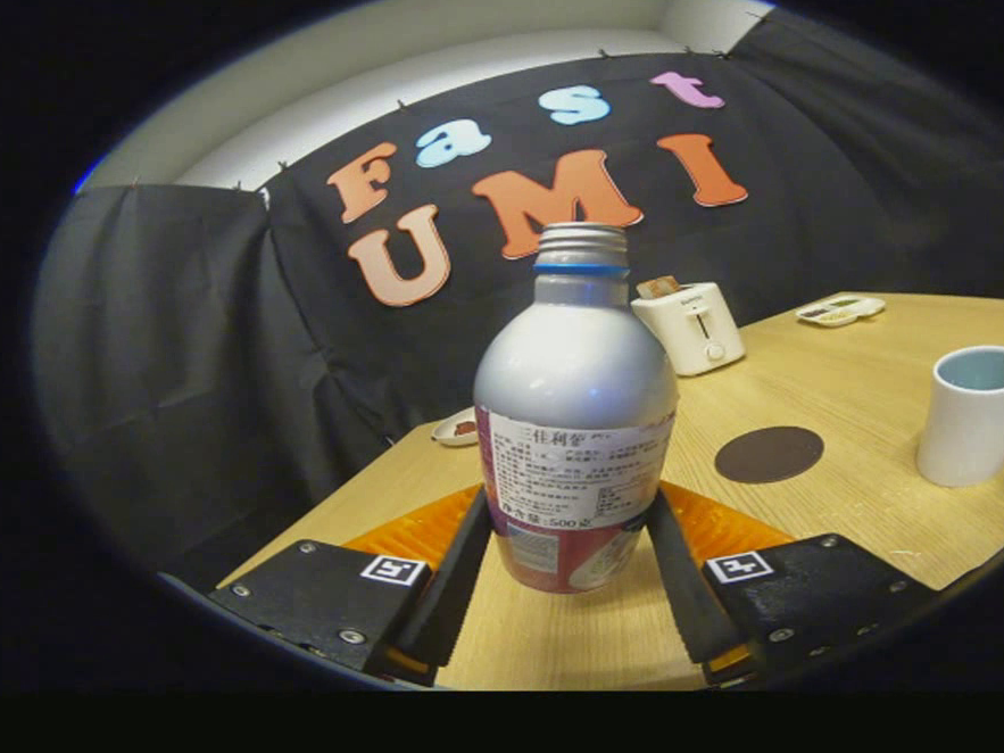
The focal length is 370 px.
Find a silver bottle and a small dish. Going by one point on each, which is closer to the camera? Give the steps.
Silver bottle: pixel (575, 392), depth ≈ 9.1 cm
Small dish: pixel (459, 432), depth ≈ 62.7 cm
Depths: 9.1 < 62.7
Closer: silver bottle
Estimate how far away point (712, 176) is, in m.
0.77
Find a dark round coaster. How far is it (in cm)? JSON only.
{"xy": [768, 455], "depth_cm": 27.0}
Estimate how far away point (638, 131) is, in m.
0.77
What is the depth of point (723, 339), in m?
0.54
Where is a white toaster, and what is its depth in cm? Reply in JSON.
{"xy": [687, 319], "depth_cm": 54.6}
